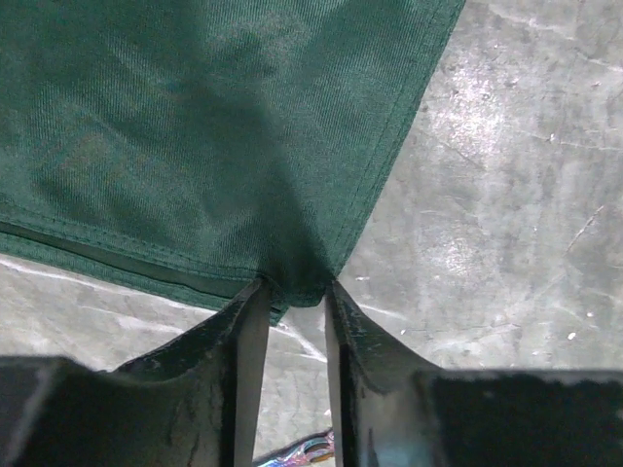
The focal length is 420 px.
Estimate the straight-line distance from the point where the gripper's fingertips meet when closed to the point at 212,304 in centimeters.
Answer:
3.2

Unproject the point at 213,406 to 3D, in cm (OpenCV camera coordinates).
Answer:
(-1.4, 2.5, 6.1)

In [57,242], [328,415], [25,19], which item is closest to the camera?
[25,19]

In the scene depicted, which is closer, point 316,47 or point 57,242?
point 316,47

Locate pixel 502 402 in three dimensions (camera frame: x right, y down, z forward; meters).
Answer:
(0.015, 0.013, 0.032)

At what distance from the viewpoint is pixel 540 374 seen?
33 millimetres

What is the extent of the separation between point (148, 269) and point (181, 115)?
5.6 cm

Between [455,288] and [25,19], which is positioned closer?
[25,19]

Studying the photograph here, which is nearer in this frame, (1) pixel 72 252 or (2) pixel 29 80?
(2) pixel 29 80

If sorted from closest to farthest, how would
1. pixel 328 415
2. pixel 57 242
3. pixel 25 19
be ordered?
pixel 25 19 → pixel 57 242 → pixel 328 415

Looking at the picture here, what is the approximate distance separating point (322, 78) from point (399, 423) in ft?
0.35

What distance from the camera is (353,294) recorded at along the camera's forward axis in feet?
0.51

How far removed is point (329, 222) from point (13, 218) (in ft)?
0.34

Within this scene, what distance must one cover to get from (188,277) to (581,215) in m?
0.14

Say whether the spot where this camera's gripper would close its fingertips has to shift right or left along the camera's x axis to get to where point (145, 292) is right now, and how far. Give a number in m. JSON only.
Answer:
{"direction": "left", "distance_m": 0.054}

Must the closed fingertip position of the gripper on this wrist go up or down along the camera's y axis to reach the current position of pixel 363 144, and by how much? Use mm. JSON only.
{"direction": "up", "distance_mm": 46}

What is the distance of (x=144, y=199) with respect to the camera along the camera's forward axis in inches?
5.36

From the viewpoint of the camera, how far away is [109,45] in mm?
117

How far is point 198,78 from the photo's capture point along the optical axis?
0.397 feet

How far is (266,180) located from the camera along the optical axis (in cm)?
13.4

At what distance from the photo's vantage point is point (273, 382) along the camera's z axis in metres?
0.17

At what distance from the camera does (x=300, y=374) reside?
170mm

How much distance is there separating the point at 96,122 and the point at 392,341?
0.11 metres

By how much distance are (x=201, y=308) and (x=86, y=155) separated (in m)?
0.07

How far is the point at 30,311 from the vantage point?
0.15 m

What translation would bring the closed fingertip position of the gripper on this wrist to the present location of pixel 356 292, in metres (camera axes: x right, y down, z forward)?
(0.022, 0.003, 0.005)

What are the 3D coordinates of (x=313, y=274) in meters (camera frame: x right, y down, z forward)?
(0.001, 0.015, 0.148)
